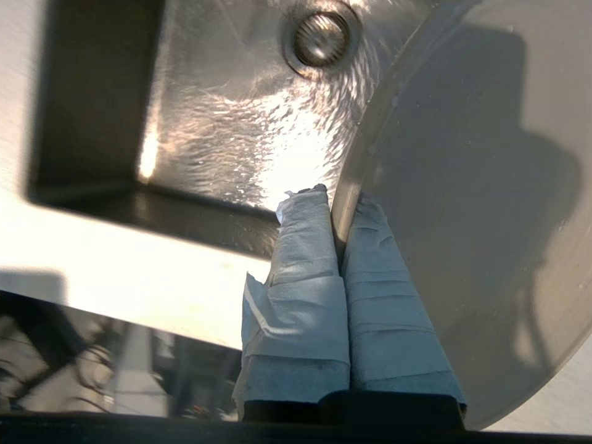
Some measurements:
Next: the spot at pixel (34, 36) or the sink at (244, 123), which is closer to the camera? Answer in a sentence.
Between the spot at pixel (34, 36) and the sink at (244, 123), the one that comes first in depth is the spot at pixel (34, 36).
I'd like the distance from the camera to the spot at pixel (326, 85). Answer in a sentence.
The camera depth at the spot at pixel (326, 85) is 58.1cm.
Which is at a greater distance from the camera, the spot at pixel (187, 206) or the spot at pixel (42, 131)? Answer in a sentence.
Between the spot at pixel (42, 131) and the spot at pixel (187, 206), the one that lies farther from the camera is the spot at pixel (187, 206).
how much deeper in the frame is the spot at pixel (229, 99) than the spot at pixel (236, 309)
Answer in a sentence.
The spot at pixel (229, 99) sits deeper in the scene than the spot at pixel (236, 309), by 18.7cm.
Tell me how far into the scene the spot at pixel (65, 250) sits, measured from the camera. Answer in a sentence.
By my estimate, the spot at pixel (65, 250) is 40.5cm from the camera.
